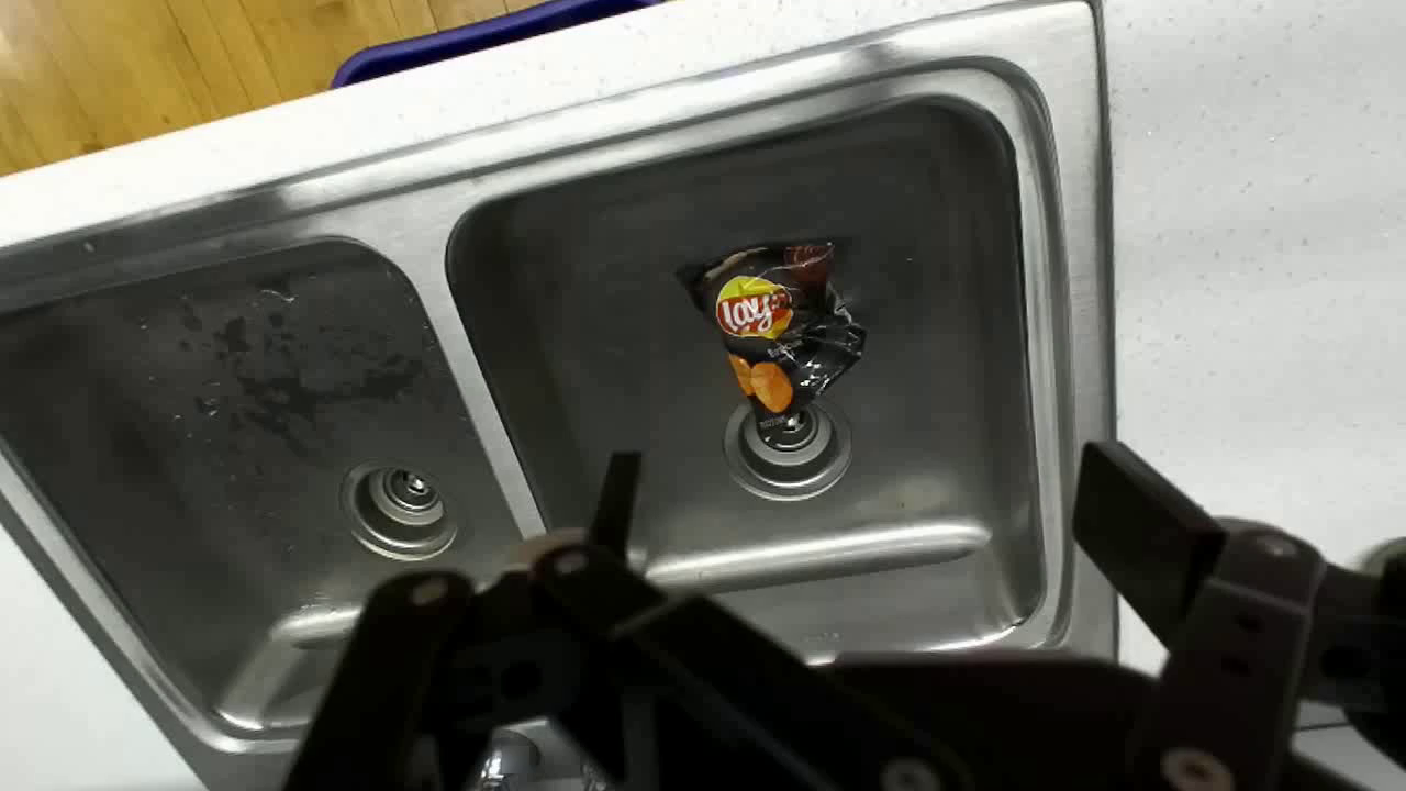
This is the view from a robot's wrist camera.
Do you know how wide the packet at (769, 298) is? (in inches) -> around 3.8 in
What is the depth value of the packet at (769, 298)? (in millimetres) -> around 607 mm
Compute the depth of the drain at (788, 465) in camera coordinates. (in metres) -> around 0.731 m
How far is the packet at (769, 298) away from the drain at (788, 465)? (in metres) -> around 0.188 m
